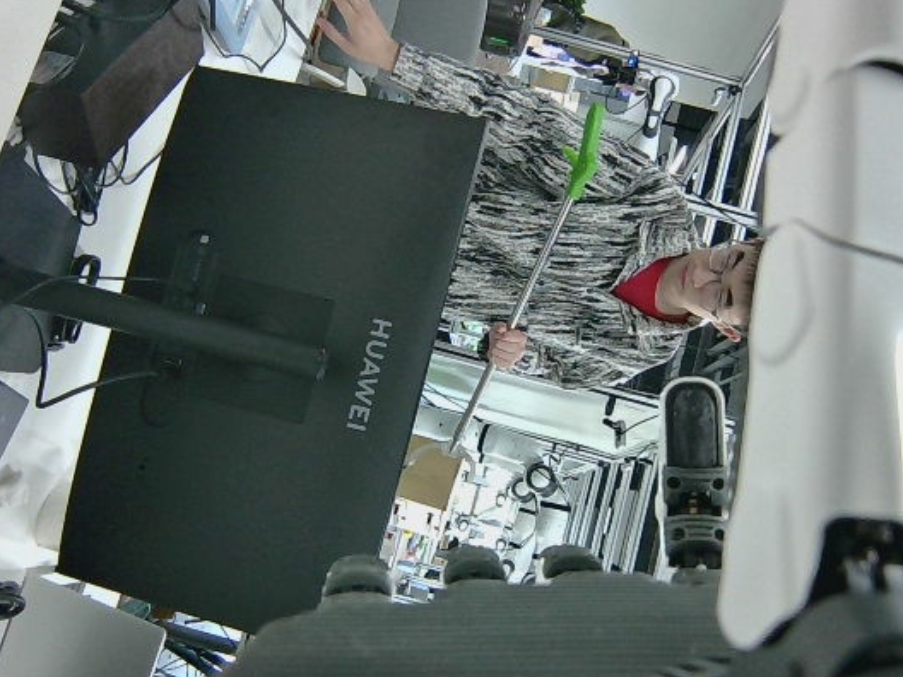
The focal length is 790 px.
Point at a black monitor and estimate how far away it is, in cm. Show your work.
Position in the image: (306, 207)
Opposite edges: (200, 616), (334, 95)
Apparent size = √((334 − 200)² + (616 − 95)²) = 538 px
True size ≈ 52.8 cm
Depth = focal length × true size / apparent size = 790 × 52.8 / 538 = 77.5 cm
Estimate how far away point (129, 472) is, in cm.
78.0
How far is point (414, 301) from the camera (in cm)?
75.5
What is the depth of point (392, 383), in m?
0.749
